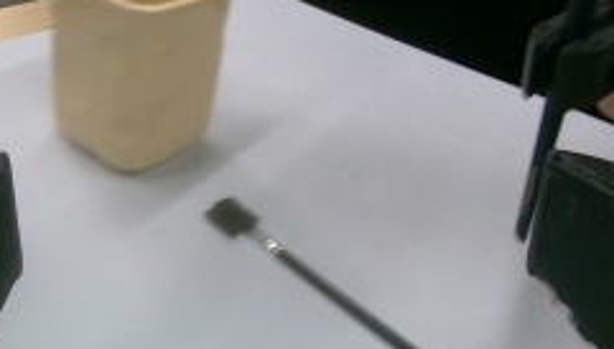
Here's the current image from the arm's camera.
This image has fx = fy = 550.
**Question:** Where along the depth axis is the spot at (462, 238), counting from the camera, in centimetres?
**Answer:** 36.0 centimetres

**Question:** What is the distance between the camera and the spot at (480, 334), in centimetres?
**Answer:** 29.9 centimetres

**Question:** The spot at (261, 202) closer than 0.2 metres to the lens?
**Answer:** No

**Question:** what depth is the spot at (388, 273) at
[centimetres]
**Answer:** 31.7 centimetres

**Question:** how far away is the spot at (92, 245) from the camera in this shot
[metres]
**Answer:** 0.275 metres

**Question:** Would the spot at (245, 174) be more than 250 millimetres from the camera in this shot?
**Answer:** Yes

